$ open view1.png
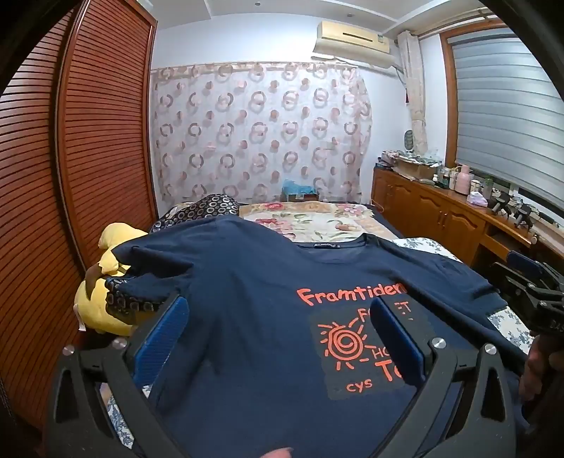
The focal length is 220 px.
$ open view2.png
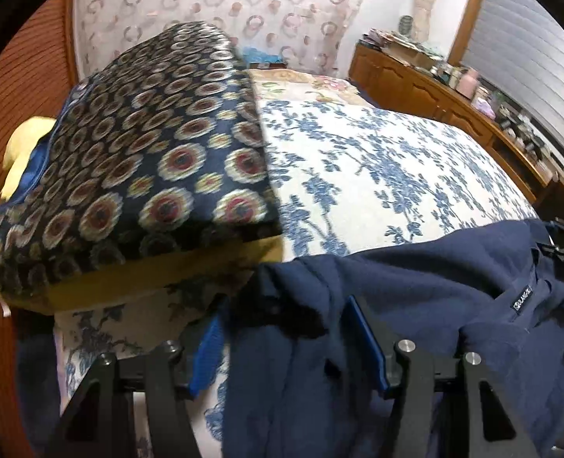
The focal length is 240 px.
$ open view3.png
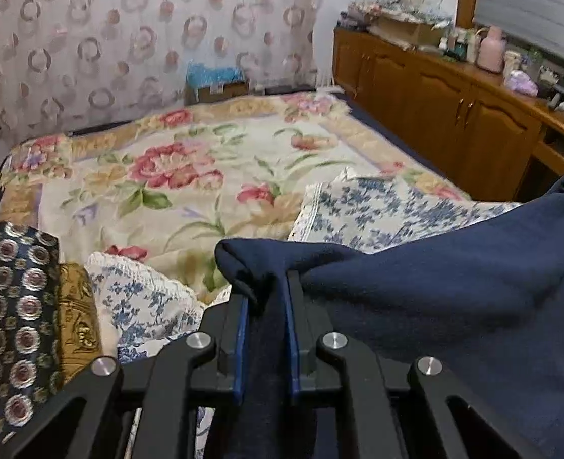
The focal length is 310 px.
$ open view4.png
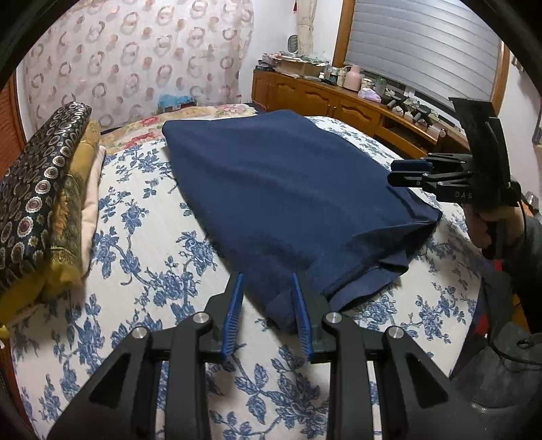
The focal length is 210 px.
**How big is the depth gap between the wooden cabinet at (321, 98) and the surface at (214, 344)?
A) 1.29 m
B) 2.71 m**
A

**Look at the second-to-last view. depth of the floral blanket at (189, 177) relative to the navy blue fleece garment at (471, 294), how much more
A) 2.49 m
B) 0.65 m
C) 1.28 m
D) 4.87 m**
B

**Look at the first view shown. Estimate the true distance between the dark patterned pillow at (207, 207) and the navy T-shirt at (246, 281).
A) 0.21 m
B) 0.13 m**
A

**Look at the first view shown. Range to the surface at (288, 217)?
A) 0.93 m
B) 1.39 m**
B

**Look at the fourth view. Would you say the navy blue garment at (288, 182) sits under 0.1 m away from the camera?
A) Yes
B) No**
B

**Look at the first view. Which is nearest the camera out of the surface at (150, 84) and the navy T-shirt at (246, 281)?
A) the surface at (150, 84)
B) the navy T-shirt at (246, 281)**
B

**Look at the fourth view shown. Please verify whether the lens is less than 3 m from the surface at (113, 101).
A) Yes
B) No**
A

